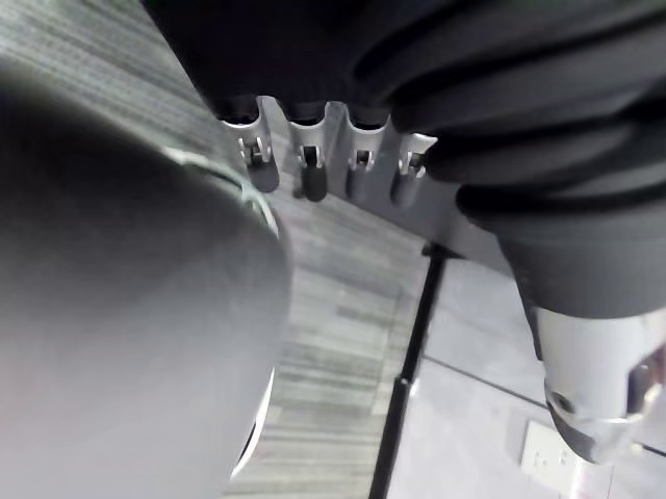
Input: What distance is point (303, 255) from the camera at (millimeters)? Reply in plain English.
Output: Point (303, 255) appears at a camera distance of 660mm.
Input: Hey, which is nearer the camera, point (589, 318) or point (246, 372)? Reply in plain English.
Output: Of point (246, 372) and point (589, 318), the one nearer the lens is point (589, 318).
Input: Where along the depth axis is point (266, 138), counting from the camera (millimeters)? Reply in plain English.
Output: The camera is separated from point (266, 138) by 129mm.
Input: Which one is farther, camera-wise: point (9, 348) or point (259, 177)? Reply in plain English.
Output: Comparing how far point (9, 348) and point (259, 177) are from the camera, the farther is point (259, 177).
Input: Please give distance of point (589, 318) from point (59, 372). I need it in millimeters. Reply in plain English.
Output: A string stretched from point (589, 318) to point (59, 372) would measure 146mm.
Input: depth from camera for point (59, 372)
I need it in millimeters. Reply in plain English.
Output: The scene depth at point (59, 372) is 77mm.
